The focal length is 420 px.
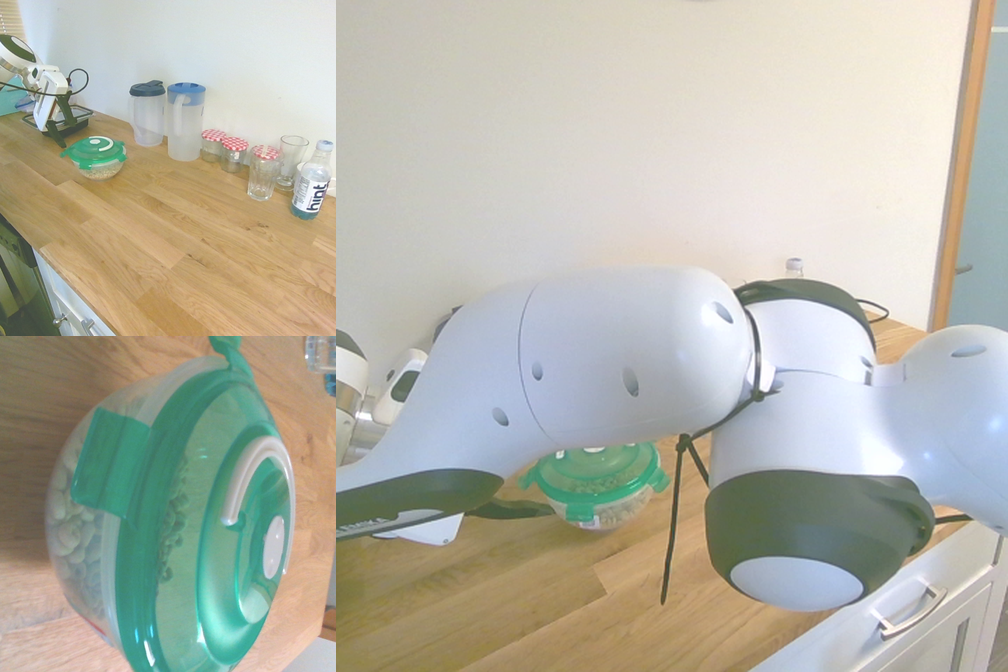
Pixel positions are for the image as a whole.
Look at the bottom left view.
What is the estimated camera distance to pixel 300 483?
65.6 cm

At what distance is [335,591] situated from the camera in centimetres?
210.5

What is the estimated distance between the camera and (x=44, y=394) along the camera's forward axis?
9.16 inches

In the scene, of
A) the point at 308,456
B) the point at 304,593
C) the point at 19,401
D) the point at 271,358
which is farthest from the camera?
the point at 304,593

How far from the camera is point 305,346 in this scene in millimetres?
563

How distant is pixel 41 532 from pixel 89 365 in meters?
0.106

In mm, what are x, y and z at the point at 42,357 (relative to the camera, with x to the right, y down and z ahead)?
(-68, -79, 228)

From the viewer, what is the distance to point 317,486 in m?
0.749

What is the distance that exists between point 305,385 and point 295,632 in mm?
427

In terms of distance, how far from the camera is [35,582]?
0.248 m

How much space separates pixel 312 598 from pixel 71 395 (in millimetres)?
722

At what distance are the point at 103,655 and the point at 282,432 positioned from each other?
37.7 cm

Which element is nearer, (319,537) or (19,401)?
(19,401)

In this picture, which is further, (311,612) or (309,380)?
(311,612)

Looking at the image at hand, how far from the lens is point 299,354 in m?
0.565

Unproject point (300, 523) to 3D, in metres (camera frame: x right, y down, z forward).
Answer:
(0.209, 0.032, 0.689)

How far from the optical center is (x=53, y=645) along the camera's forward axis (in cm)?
27.0
